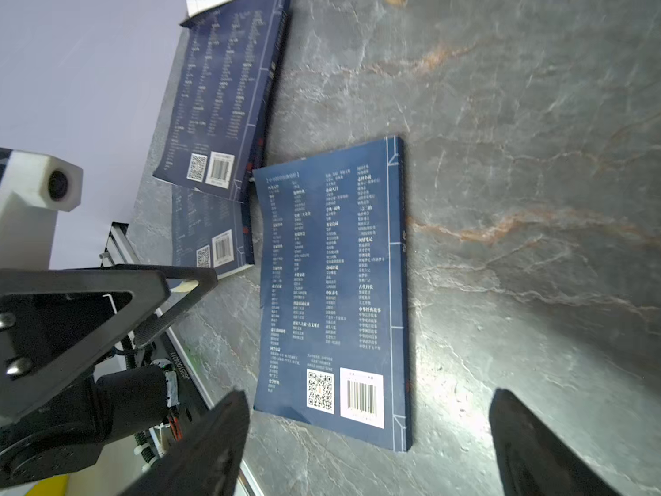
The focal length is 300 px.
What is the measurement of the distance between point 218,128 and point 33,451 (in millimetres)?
277

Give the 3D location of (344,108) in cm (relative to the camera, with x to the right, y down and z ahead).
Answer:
(1.3, -10.4, 23.3)

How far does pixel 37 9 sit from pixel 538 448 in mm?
584

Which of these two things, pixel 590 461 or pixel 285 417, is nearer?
pixel 590 461

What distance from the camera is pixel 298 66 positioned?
0.893ft

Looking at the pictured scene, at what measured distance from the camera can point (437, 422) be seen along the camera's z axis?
0.172 metres

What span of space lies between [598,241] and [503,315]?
55mm

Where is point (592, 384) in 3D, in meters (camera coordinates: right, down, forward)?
(0.121, 0.059, 0.124)

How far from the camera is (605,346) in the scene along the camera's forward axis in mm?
121

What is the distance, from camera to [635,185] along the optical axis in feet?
0.381

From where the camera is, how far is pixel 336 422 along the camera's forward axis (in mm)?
207

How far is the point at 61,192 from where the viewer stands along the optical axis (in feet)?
0.725

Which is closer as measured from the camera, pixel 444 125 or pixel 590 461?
pixel 590 461

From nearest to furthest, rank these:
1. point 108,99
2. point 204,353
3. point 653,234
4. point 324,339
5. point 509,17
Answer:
point 653,234 → point 509,17 → point 324,339 → point 204,353 → point 108,99

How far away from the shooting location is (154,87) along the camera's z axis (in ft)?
1.544

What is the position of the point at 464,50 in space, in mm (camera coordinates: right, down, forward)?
(83, -114, 171)

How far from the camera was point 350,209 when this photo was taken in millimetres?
209

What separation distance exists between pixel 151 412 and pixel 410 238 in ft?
1.076

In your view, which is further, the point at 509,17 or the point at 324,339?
the point at 324,339

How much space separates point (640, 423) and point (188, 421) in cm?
37.7

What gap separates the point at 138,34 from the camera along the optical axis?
17.12 inches

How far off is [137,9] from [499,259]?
0.534m

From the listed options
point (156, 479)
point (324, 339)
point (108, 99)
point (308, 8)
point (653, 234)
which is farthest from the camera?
point (108, 99)
